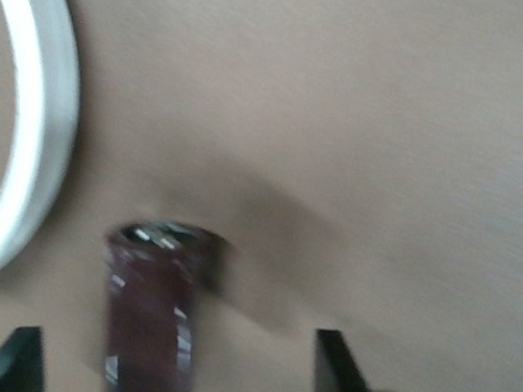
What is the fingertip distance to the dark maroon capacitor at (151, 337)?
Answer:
around 0.015 m
